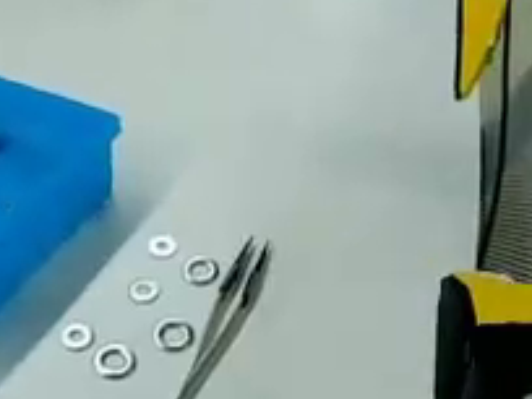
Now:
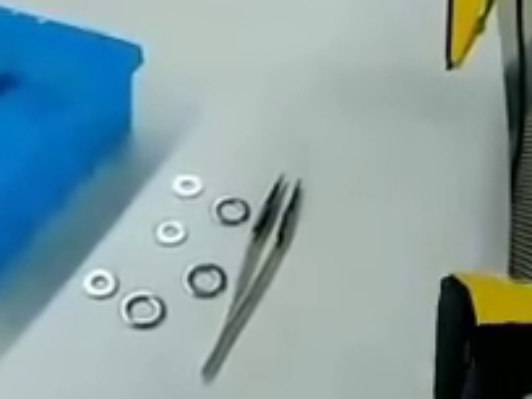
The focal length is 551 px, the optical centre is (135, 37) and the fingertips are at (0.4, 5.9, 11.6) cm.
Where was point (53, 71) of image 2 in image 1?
[39, 137]
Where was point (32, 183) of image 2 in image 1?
[18, 242]
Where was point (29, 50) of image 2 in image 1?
[17, 116]
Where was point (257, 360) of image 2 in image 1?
out of view
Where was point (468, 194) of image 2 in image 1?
[439, 249]
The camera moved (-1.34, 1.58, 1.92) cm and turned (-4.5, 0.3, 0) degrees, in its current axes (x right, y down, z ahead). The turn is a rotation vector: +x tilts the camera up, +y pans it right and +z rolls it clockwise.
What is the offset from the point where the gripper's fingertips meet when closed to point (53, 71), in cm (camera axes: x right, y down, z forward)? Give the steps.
Same point in image 1: (39, 137)
Lens distortion: small
With the camera's turn undone = (39, 137) rotated by (4.5, -0.3, 0) degrees = (37, 93)
Shift in y = 93 − 71 = 22 px
Pixels from centre = 93 − 37 = 56 px
Depth = (focal length × move down − pixels from centre × move ahead) ÷ shift = (551 × 1.58 − 56 × 1.92) ÷ 22 = (870.58 − 107.52) ÷ 22 = 763.06 ÷ 22 = 34.7 cm
Right of the camera = (x − centre x) × depth ÷ focal length = (53 − 135) × 34.7 ÷ 551 = -5.2 cm
Down from the camera = (y − centre y) × depth ÷ focal length = (71 − 37) × 34.7 ÷ 551 = 2.1 cm
Offset = (right, down, depth) − fingertips = (-5.2, 2.1, 34.7) − (0.4, 5.9, 11.6) = (-5.6, -3.8, 23.1) cm
Between the fingers? no
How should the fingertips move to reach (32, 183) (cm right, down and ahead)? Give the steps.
Same point in image 1: (18, 242)
Lens distortion: too large to triangulate
Depth ≈ 23.9 cm
Right of the camera ≈ -4.6 cm
Down from the camera ≈ 6.6 cm
Offset = (right, down, depth) − fingertips = (-4.6, 6.6, 23.9) − (0.4, 5.9, 11.6) = (-5.0, 0.7, 12.3) cm
Between the fingers? no
